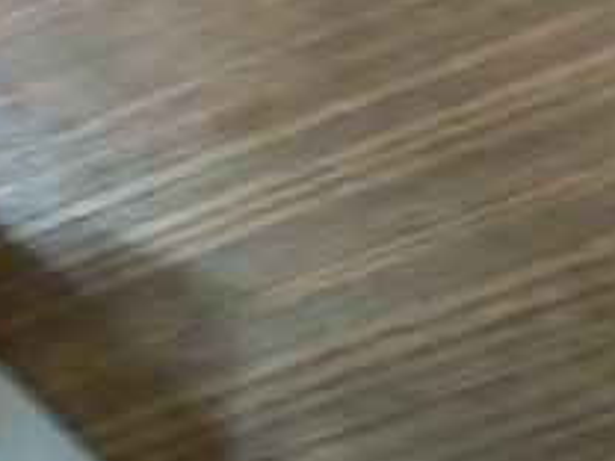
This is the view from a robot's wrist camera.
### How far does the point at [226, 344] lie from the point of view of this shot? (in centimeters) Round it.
Roughly 13 centimeters.

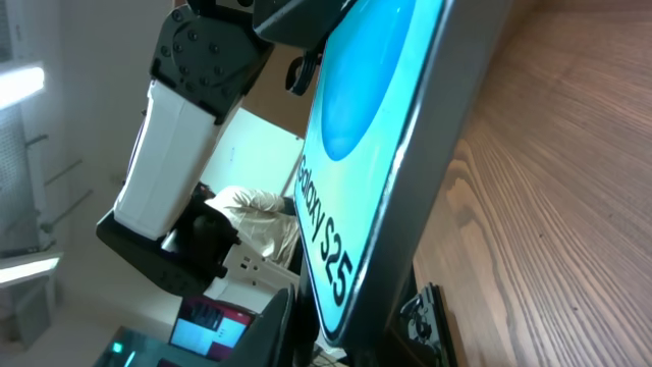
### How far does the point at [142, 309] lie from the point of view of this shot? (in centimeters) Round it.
Roughly 343 centimeters.

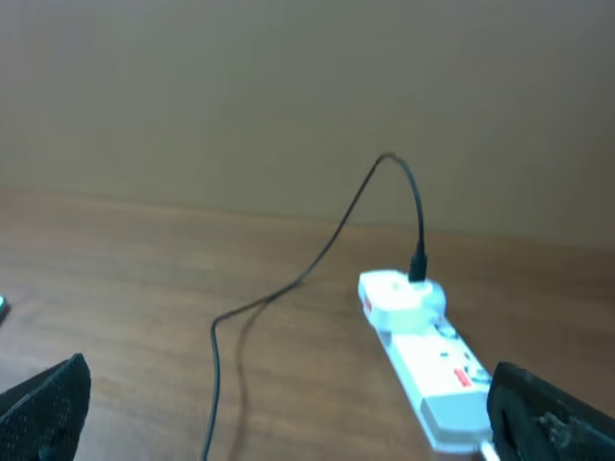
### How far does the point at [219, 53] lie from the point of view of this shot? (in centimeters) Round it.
Roughly 58 centimeters.

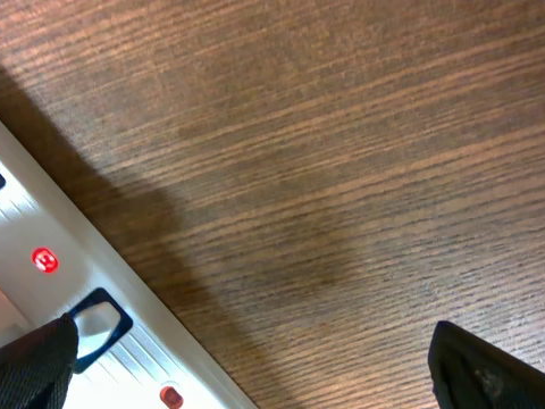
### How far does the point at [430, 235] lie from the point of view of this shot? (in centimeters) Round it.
Roughly 12 centimeters.

